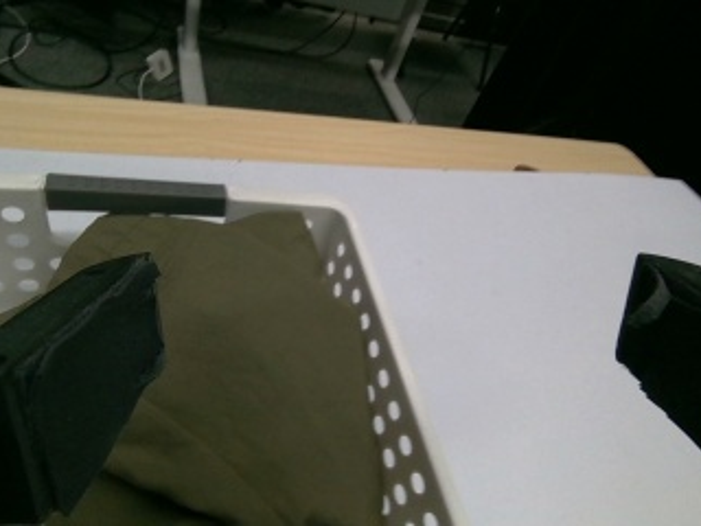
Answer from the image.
Q1. Where along the depth axis is pixel (134, 299), counting from the camera? Round it.
A1. About 8 cm.

Q2. What is the depth value of pixel (662, 237)? Round it.
A2. About 51 cm.

Q3. What's the additional depth of pixel (583, 154) compared with pixel (590, 441)? Round it.
A3. About 31 cm.

Q4. camera to pixel (9, 207) distance pls
Round it.
A4. About 20 cm.

Q5. Ranking pixel (607, 321) and pixel (145, 220) by distance from the camera, which comes out farther?
A5. Pixel (607, 321).

Q6. Please compute the straight-line distance between pixel (583, 154) and pixel (662, 237). Round it.
A6. About 16 cm.

Q7. So how far is pixel (134, 299) from pixel (590, 441)? Round it.
A7. About 31 cm.

Q8. From pixel (145, 220), how far is pixel (9, 207)? Round it.
A8. About 5 cm.

